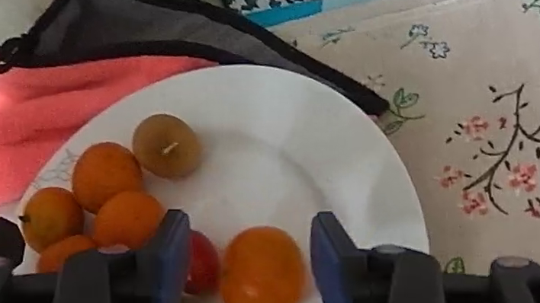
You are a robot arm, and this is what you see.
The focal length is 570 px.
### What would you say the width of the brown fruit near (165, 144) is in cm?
3.0

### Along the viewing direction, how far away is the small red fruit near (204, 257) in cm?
20.1

